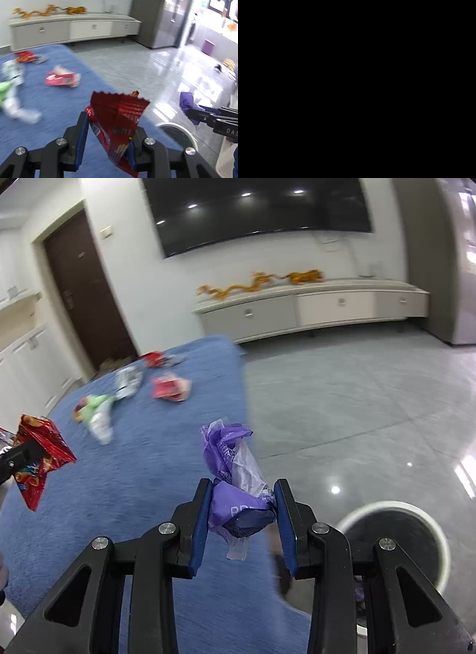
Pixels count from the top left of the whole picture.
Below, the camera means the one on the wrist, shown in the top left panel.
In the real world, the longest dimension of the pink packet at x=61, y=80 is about 8 cm.
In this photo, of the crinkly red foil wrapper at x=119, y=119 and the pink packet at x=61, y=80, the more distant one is the pink packet.
